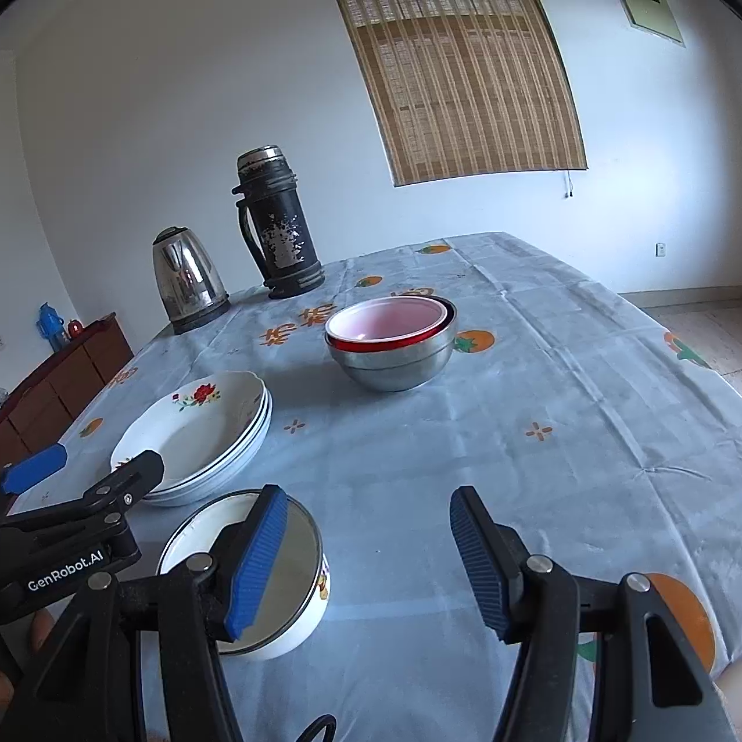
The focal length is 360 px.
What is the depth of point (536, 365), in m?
0.321
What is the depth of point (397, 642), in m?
0.156
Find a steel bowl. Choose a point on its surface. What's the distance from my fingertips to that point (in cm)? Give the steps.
Where the fingertips would meet: at (369, 498), depth ≈ 12.9 cm
Steel bowl: at (402, 368), depth ≈ 29.8 cm
Forward = object depth - fingertip depth = 29.8 - 12.9 = 16.9 cm
Right of the fingertips ≈ 3.0 cm
Down from the fingertips ≈ -6.3 cm
Total distance = √(forward² + right² + down²) = √(16.9² + 3.0² + (-6.3)²) = 18.3 cm
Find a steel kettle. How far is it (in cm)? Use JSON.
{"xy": [193, 292], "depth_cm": 73.1}
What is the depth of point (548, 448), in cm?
23.6
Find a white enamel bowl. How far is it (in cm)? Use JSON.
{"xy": [305, 588], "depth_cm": 15.7}
